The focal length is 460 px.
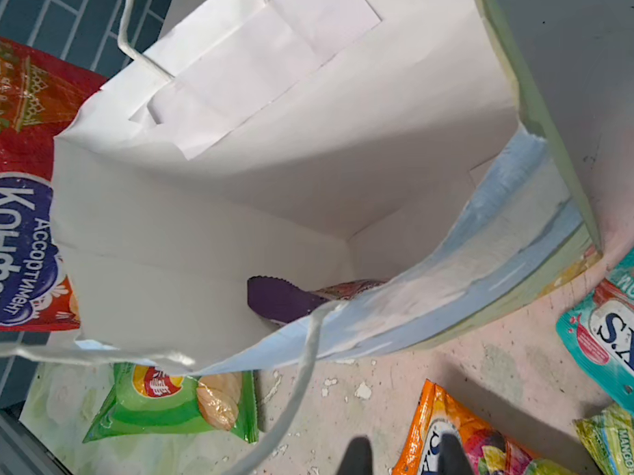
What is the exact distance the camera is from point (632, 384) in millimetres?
278

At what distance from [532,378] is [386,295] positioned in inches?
10.06

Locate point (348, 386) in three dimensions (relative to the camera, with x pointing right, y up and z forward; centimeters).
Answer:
(3.3, -12.4, 43.3)

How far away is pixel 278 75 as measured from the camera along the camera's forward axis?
0.222 meters

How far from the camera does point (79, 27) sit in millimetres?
712

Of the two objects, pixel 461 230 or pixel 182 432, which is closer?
pixel 461 230

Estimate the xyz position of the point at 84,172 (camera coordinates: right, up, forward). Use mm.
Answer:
(-113, 32, 250)

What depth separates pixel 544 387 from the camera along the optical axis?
335 mm

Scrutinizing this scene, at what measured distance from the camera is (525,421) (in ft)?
1.116

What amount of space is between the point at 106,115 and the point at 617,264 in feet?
1.125

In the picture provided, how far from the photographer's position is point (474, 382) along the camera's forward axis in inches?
14.43

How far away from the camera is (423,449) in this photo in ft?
1.147

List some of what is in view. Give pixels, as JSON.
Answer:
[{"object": "purple packet", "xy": [279, 296]}]

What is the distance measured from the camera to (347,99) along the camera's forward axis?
24.4 cm

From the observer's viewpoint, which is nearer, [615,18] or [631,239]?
[631,239]

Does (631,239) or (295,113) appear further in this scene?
(631,239)

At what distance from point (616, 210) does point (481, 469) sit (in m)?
0.201

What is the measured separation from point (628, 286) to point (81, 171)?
335mm
